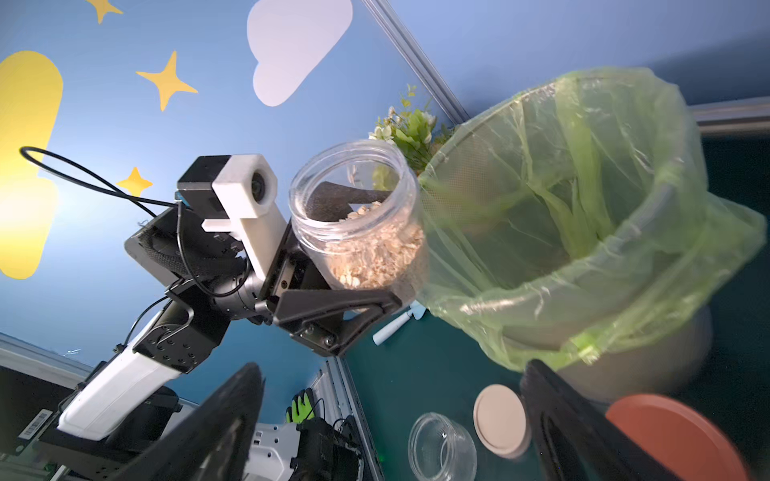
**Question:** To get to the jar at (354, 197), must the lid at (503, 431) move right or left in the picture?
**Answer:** Left.

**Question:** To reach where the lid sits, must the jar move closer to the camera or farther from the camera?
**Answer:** Farther.

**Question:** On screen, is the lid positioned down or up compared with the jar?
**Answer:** Down.

